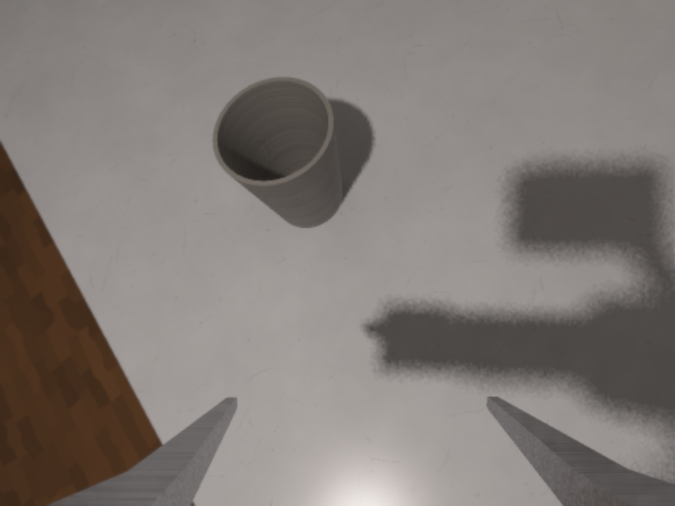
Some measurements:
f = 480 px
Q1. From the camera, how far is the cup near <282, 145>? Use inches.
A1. 13.7 in

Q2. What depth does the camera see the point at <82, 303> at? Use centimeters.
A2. 116.7 cm

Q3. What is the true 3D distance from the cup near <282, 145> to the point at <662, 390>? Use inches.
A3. 11.4 in

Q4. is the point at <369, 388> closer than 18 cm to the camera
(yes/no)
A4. No

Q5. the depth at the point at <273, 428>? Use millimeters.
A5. 318 mm

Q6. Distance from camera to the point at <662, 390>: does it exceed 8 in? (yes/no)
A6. Yes

